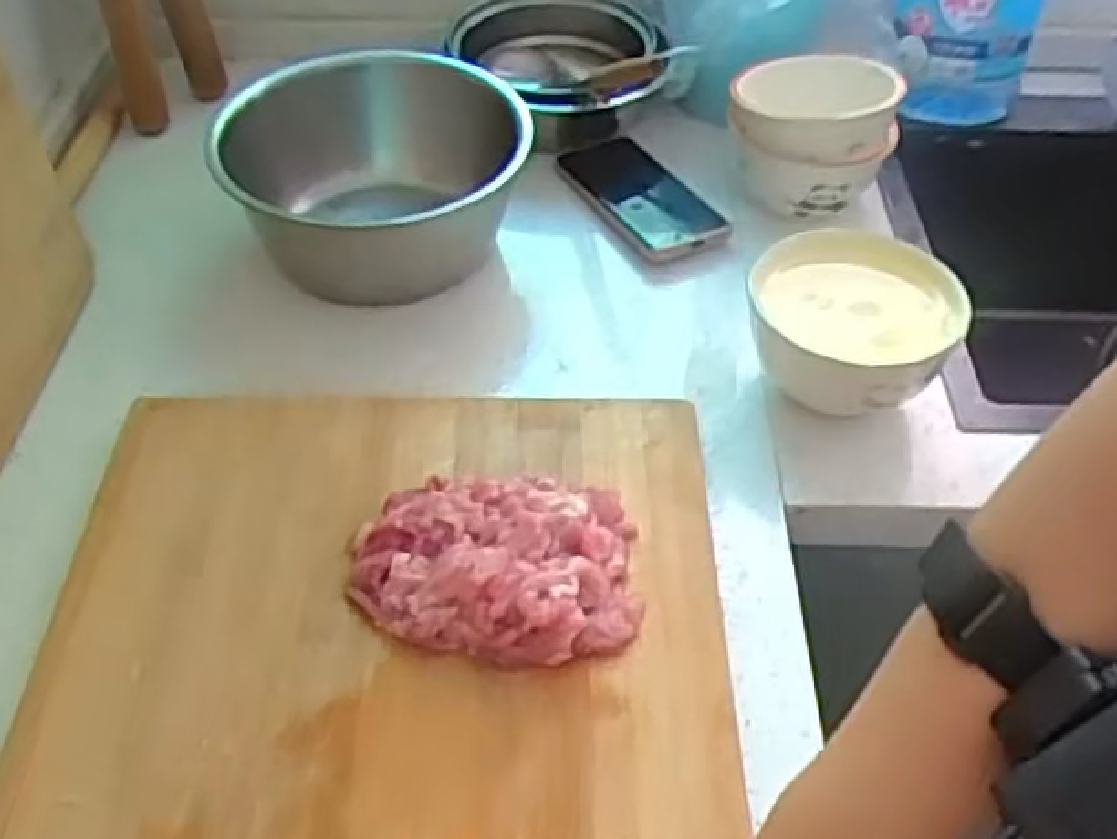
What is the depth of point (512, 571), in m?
0.595
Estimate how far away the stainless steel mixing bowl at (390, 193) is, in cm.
81.9
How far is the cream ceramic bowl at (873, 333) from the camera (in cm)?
74.2
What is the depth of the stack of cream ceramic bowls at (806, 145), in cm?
88.6
